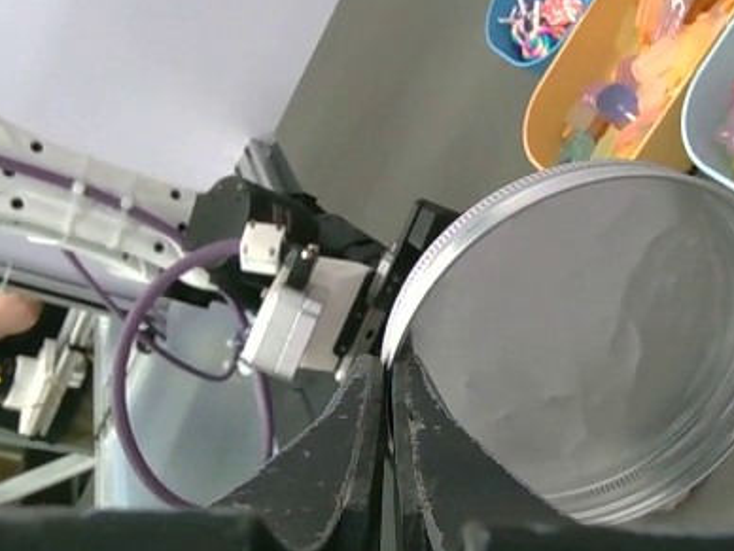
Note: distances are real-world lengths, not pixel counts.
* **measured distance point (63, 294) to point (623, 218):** 98.2 centimeters
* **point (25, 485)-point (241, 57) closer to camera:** point (241, 57)
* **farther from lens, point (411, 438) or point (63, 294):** point (63, 294)
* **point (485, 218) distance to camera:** 13.4 centimeters
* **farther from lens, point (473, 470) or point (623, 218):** point (623, 218)
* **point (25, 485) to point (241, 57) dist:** 273.7 centimeters
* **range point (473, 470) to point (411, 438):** 1.3 centimeters
